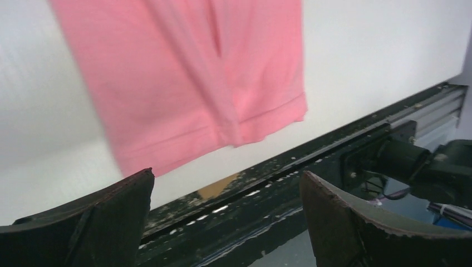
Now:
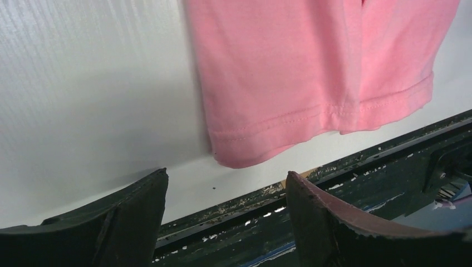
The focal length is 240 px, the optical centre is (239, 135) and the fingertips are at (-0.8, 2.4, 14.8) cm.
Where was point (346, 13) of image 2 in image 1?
[205, 62]
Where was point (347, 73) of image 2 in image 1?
[217, 102]
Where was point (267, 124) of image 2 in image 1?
[162, 144]
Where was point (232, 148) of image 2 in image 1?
[136, 165]
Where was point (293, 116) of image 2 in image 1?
[184, 136]
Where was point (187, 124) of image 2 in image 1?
[96, 148]
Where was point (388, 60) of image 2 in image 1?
[258, 88]
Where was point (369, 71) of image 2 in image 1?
[245, 98]
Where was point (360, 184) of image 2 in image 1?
[277, 190]
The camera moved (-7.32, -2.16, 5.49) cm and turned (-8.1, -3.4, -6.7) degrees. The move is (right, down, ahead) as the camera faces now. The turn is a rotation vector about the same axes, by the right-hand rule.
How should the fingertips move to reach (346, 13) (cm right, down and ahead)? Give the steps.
Match in image 1: (205, 62)
Lens distortion: small
Without the rotation = (205, 62) rotated by (8.1, 3.4, 6.7) degrees = (229, 21)
Shift in x = 229 − 346 = -117 px
Pixels from centre = 229 − 239 = -10 px
Depth = (focal length × move right − pixels from centre × move ahead) / shift = (240 × (-7.32) − (-10) × 5.49) / (-117) = (-1756.8 − (-54.9)) / (-117) = -1701.9 / (-117) = 14.5 cm
Right of the camera = (x − centre x) × depth / focal length = (346 − 239) × 14.5 / 240 = 6.5 cm
Down from the camera = (y − centre y) × depth / focal length = (13 − 135) × 14.5 / 240 = -7.4 cm
Offset = (right, down, depth) − fingertips = (6.5, -7.4, 14.5) − (-0.8, 2.4, 14.8) = (7.3, -9.8, -0.3) cm
Would the fingertips close on that exact spot? no
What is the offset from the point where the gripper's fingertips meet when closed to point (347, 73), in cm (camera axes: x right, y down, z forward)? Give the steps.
Match in image 1: (217, 102)
Lens distortion: small
Without the rotation = (217, 102) rotated by (8.1, 3.4, 6.7) degrees = (237, 65)
Shift in x = 237 − 347 = -110 px
Pixels from centre = 237 − 239 = -2 px
Depth = (focal length × move right − pixels from centre × move ahead) / shift = (240 × (-7.32) − (-2) × 5.49) / (-110) = (-1756.8 − (-10.98)) / (-110) = -1745.82 / (-110) = 15.9 cm
Right of the camera = (x − centre x) × depth / focal length = (347 − 239) × 15.9 / 240 = 7.2 cm
Down from the camera = (y − centre y) × depth / focal length = (73 − 135) × 15.9 / 240 = -4.1 cm
Offset = (right, down, depth) − fingertips = (7.2, -4.1, 15.9) − (-0.8, 2.4, 14.8) = (8.0, -6.5, 1.1) cm
Would the fingertips close on that exact spot? no
